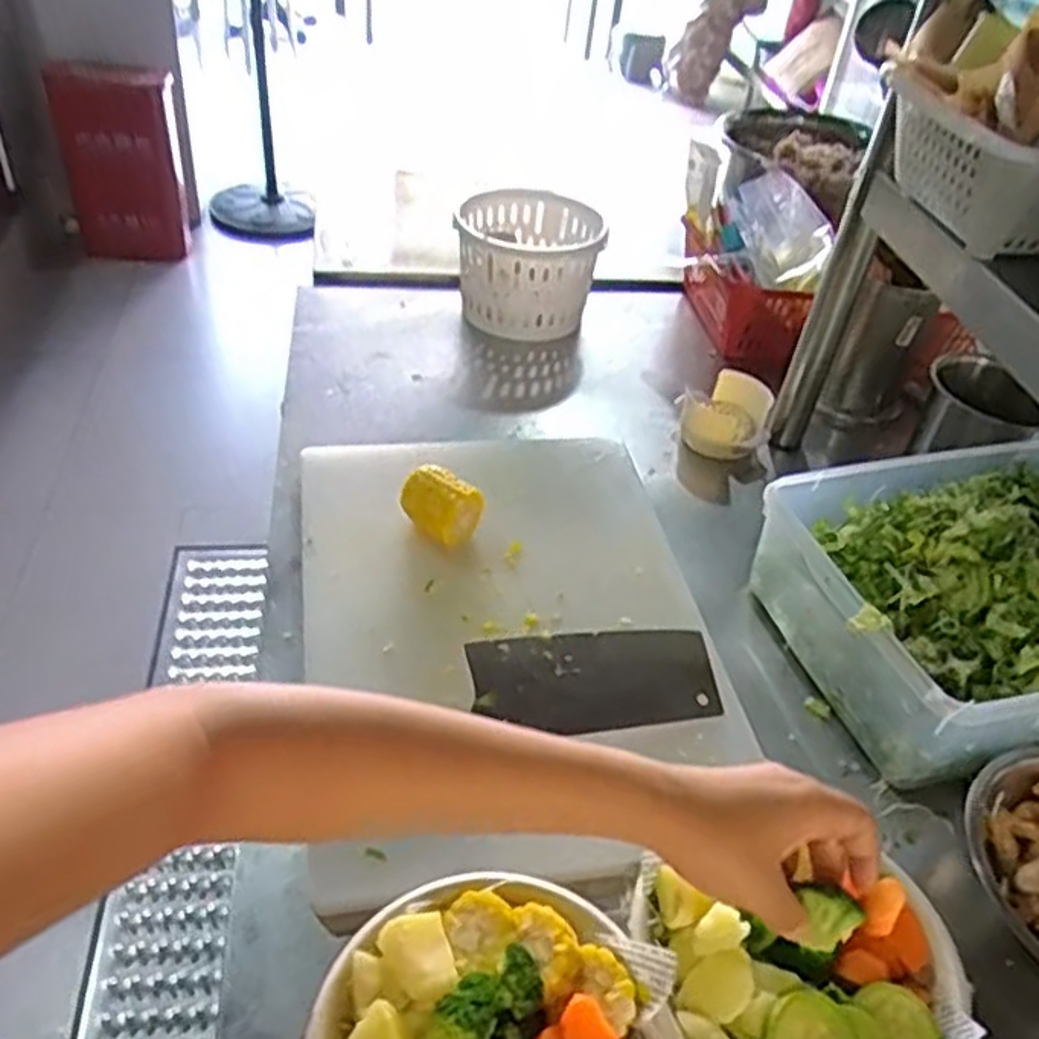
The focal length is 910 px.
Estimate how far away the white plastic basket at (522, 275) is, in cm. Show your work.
Edges: (531, 188), (531, 343)
Real size ≈ 18.4 cm
Size in the image = 343 − 188 = 155 px
Distance from the camera = focal length × real size ÷ size in the image = 910 × 18.4 ÷ 155 = 108.0 cm
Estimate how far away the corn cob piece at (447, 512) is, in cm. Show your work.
Edges: (403, 482), (476, 529)
Real size ≈ 7.2 cm
Size in the image = √((476 − 403)² + (529 − 482)²) = 87 px
Distance from the camera = focal length × real size ÷ size in the image = 910 × 7.2 ÷ 87 = 75.3 cm
